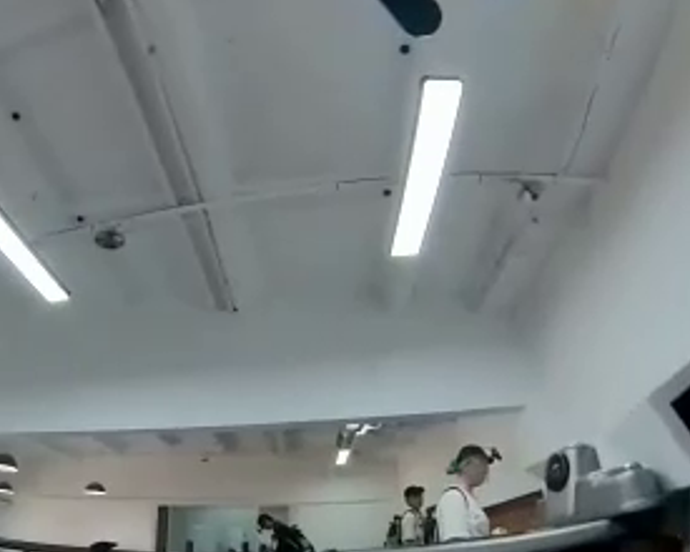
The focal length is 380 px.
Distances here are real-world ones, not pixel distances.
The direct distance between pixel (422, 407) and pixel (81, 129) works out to three hundred sixty centimetres.
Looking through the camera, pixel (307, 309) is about three hundred eighty-seven centimetres away.
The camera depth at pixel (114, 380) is three hundred twenty-two centimetres.
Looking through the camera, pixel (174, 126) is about two hundred twenty-two centimetres away.
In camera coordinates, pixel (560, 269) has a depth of three hundred thirty-six centimetres.
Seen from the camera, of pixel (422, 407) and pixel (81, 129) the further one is pixel (422, 407).
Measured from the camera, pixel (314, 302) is three hundred ninety-three centimetres away.
